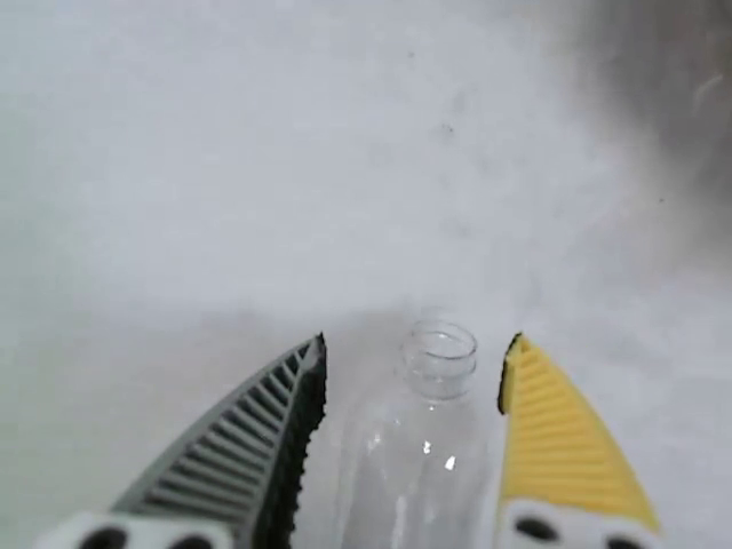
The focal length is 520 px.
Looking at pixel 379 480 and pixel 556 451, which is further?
pixel 379 480

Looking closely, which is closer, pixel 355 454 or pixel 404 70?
pixel 404 70

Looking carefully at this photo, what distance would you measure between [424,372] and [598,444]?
7.0 centimetres

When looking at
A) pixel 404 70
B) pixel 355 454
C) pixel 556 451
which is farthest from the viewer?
pixel 355 454

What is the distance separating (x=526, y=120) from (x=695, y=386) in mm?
97

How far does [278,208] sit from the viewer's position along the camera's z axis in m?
0.14

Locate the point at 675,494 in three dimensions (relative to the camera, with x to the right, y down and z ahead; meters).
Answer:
(0.103, 0.072, 0.172)

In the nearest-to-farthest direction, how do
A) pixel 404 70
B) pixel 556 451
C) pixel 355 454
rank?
pixel 556 451 → pixel 404 70 → pixel 355 454

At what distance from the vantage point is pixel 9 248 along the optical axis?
14.8cm

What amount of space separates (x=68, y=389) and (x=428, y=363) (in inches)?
4.50

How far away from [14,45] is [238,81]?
2.24 inches

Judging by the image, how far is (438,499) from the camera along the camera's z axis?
0.553ft

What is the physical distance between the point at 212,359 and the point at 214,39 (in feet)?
0.29

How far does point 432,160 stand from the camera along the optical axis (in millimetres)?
135

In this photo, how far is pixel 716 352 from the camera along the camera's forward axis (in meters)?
0.15

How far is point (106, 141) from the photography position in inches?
5.36

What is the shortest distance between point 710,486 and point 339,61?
0.583 feet

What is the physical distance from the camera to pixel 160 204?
14.1cm

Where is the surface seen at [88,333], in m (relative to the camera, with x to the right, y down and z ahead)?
(-0.084, 0.017, 0.157)

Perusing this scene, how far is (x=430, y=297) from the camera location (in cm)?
14.8

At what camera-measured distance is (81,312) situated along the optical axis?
154 millimetres

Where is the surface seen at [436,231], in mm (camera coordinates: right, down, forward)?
(19, -13, 141)

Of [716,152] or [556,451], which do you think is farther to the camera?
[716,152]
